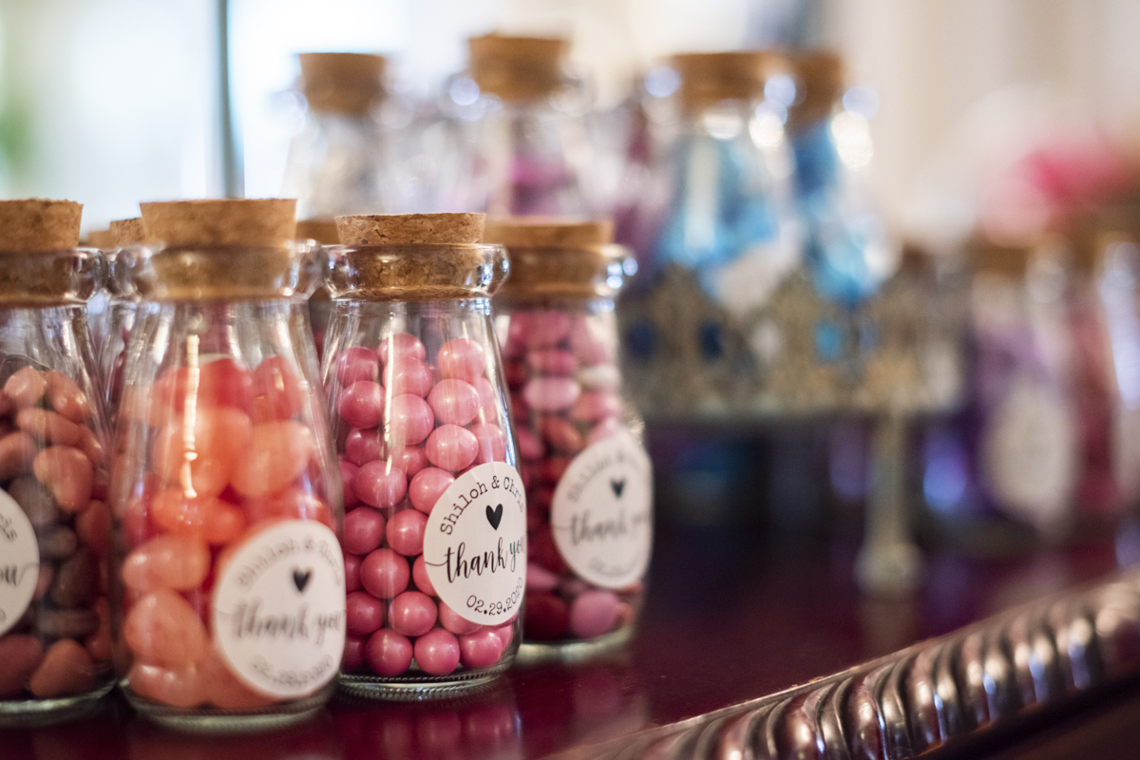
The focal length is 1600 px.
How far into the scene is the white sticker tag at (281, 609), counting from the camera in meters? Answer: ~0.332 metres.
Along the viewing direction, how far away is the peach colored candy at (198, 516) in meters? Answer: ~0.329 metres.
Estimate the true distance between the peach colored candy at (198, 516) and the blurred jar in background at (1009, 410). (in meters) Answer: ~0.340 metres.
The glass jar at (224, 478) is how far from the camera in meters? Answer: ~0.330 metres.
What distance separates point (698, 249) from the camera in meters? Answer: ~0.502 metres.
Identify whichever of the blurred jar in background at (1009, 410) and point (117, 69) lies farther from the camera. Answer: Point (117, 69).
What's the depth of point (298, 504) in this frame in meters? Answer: ~0.336 metres.
